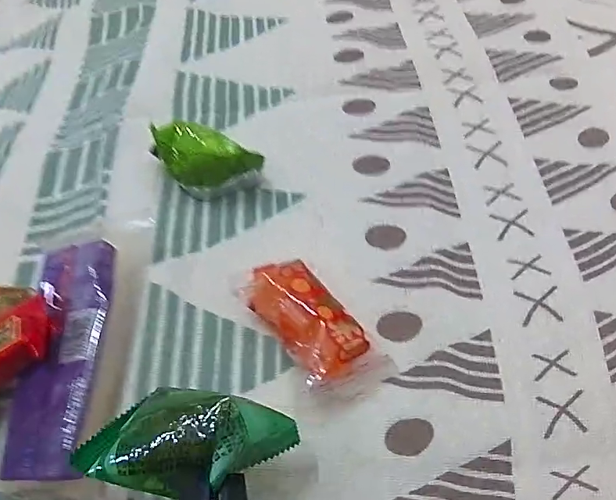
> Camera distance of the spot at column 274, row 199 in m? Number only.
0.29
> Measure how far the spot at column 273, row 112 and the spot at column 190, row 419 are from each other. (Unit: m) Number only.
0.22
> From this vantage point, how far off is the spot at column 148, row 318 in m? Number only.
0.25
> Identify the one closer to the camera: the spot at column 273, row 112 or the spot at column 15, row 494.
spot at column 15, row 494
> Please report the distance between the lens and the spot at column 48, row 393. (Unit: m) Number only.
0.20
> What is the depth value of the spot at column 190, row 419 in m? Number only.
0.14
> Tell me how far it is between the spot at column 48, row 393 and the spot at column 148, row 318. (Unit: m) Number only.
0.06
